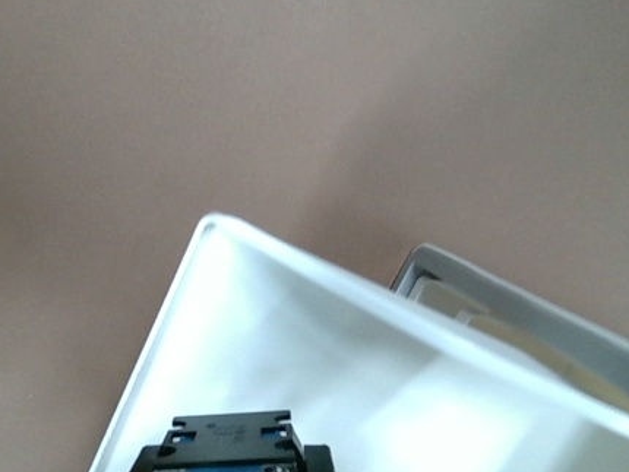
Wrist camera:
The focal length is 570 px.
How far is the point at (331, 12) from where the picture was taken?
0.318 m
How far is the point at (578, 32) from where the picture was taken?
0.339 m
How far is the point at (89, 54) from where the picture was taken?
0.305 m
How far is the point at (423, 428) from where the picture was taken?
0.248 m
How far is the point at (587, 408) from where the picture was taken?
0.181 m
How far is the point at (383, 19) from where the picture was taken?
0.323 m
